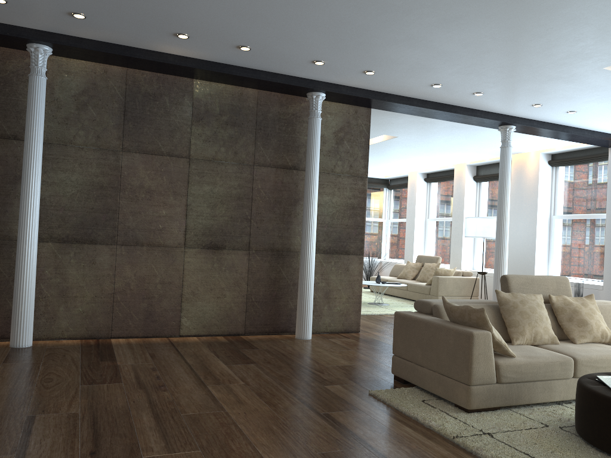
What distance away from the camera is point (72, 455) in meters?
2.70

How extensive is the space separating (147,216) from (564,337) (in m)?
4.30

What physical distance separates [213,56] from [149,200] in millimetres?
1684

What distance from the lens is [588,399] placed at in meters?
3.19

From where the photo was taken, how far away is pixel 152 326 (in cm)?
579

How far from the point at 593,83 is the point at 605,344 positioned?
280 cm

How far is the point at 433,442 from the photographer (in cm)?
315

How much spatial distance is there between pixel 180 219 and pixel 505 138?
4592 mm

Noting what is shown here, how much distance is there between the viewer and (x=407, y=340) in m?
4.36

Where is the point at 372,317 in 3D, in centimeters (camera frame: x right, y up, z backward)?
(105, -138, -826)

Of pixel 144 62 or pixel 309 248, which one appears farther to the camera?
pixel 309 248

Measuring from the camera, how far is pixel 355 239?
22.2 ft

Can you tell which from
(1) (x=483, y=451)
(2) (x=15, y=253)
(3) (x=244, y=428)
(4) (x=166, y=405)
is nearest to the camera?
(1) (x=483, y=451)

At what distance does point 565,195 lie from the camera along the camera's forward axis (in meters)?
9.68

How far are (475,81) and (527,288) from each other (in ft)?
7.89

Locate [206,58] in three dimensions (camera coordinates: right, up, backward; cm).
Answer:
(-103, 178, -551)

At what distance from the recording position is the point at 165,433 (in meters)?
3.07

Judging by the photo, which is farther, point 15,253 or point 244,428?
point 15,253

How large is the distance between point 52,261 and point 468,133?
631 cm

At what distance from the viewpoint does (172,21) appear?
15.1 ft

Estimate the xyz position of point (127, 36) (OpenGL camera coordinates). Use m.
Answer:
(-1.69, 1.82, -5.02)

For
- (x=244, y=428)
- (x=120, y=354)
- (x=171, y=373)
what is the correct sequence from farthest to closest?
(x=120, y=354), (x=171, y=373), (x=244, y=428)

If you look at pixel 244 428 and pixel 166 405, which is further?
pixel 166 405
